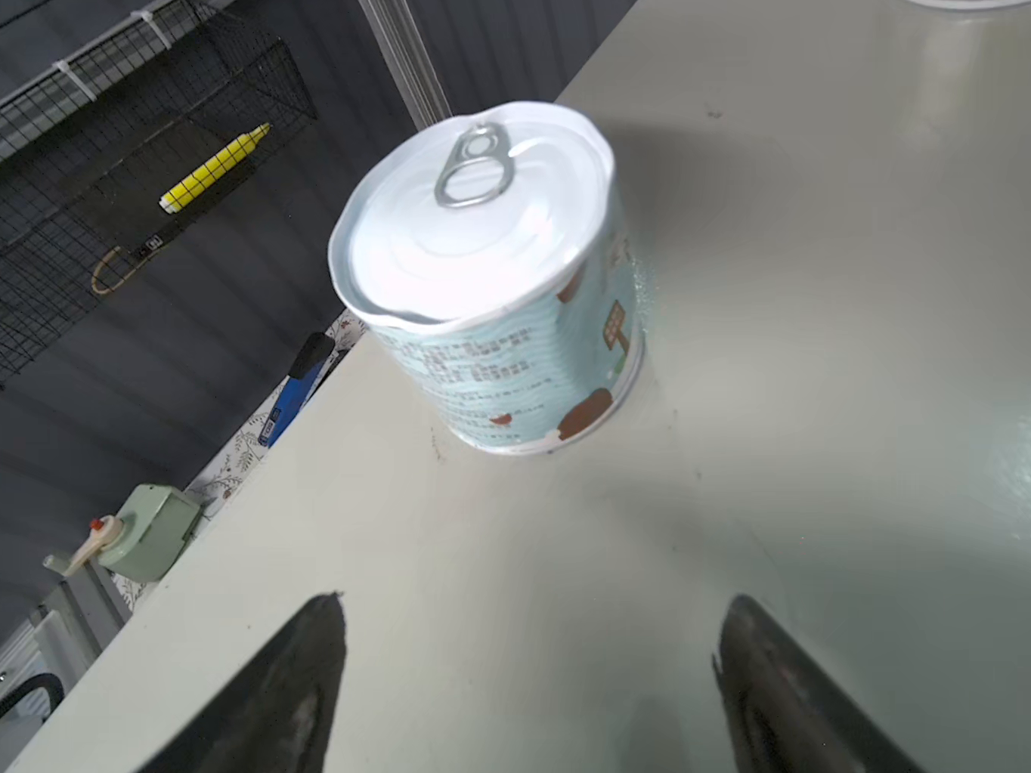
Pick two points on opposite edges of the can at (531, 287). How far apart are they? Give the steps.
Real span ≈ 9.6 cm
Endpoints: (407, 140), (623, 397)
Span in the image = √((623 − 407)² + (397 − 140)²) = 336 px
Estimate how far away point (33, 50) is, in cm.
47.3
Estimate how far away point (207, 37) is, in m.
0.565
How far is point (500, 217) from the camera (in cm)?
12.4
